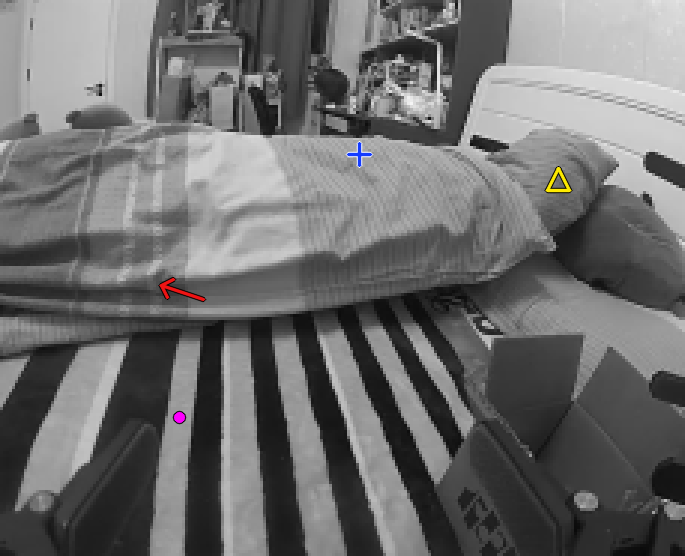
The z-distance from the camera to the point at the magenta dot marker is thirty-six centimetres.
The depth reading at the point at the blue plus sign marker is sixty-five centimetres.
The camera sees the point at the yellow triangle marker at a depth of fifty-nine centimetres.
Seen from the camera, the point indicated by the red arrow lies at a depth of forty-seven centimetres.
